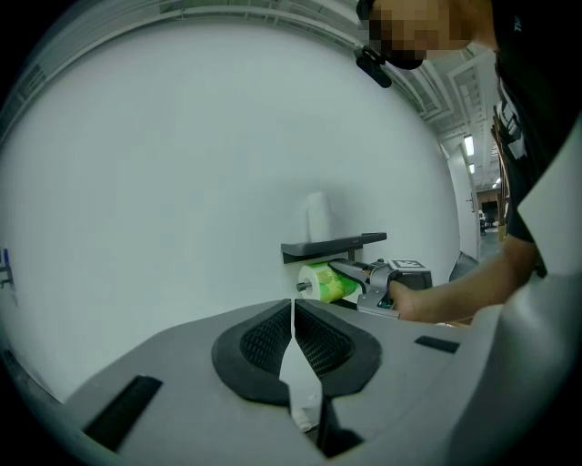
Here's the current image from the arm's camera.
the shelf at (334, 245) depth (from camera) - 24.2 centimetres.
the spot at (233, 293) camera range - 25.5 centimetres.
distance camera to the spot at (374, 224) - 42.3 centimetres.
deeper object, the spot at (226, 293) vs the spot at (265, 167) - The spot at (265, 167).
